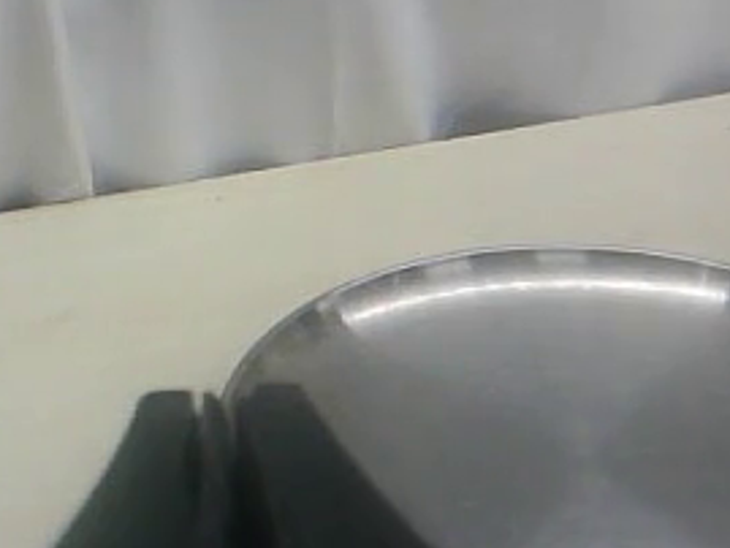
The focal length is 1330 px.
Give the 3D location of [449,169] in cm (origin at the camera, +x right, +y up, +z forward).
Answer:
(4.3, 5.5, 70.0)

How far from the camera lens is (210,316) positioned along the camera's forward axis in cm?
57.4

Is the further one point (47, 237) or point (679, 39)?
point (679, 39)

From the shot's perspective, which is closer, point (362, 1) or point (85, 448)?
point (85, 448)

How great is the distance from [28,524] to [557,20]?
417 mm

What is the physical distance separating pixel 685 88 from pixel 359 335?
0.328 m

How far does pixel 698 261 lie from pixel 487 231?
106 mm

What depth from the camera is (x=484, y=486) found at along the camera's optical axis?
1.478 feet

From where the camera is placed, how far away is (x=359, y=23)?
2.263ft

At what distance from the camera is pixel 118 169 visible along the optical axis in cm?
69.2

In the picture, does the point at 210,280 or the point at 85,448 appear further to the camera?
the point at 210,280

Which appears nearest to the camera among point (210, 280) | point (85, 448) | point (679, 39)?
point (85, 448)

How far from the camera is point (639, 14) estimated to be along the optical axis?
0.742 meters

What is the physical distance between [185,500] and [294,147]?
0.629 m

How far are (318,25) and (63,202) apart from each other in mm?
161

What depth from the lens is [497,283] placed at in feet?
1.851

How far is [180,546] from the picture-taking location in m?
0.088

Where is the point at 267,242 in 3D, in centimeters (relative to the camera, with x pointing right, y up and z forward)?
(-4.6, 1.5, 63.5)

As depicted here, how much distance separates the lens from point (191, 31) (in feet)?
2.191

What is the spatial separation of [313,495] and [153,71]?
59.8cm

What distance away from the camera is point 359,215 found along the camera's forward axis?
2.155 feet

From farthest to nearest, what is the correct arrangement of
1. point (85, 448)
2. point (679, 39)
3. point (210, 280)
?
point (679, 39) > point (210, 280) > point (85, 448)

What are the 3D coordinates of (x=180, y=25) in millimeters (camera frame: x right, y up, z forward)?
(-93, 126, 664)
